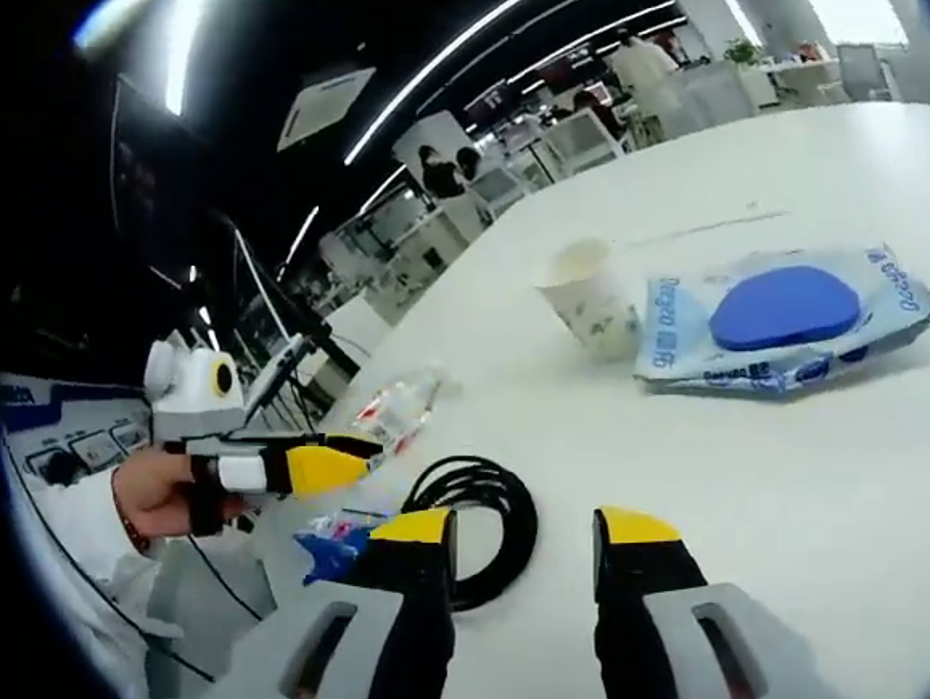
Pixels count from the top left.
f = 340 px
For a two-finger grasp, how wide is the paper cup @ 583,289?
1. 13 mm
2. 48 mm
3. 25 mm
2. 48 mm
